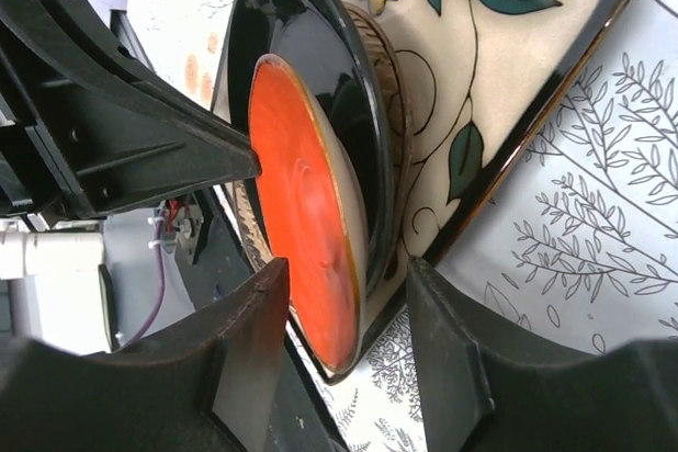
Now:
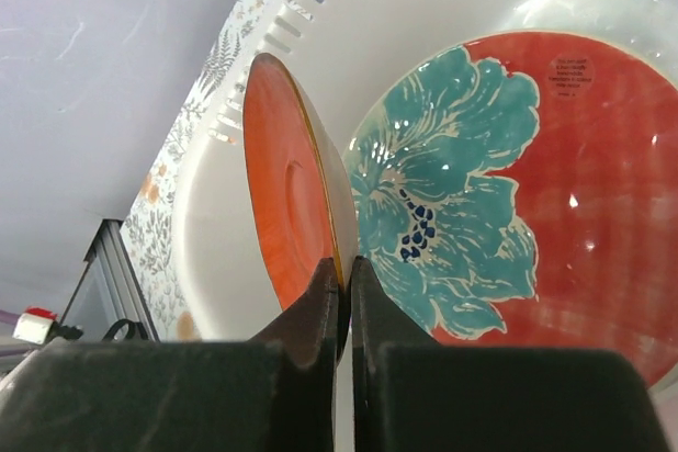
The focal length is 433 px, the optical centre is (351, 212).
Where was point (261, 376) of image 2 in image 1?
on the gripper
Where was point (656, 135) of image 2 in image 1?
out of view
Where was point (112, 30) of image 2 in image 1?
out of view
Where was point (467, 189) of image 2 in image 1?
out of view
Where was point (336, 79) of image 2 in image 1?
out of view
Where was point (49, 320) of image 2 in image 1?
out of view
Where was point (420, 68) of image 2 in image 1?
out of view
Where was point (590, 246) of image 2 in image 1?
out of view
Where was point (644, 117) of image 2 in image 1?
out of view
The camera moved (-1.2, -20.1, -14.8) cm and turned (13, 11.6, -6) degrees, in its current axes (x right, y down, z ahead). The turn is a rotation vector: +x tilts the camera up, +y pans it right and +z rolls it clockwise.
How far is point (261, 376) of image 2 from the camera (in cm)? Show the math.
Same point in image 1: it moves with the camera, so can't triangulate
Depth ≈ 3.3 cm
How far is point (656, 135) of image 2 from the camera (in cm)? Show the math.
Same point in image 1: out of view, so can't triangulate
Depth ≈ 19.6 cm
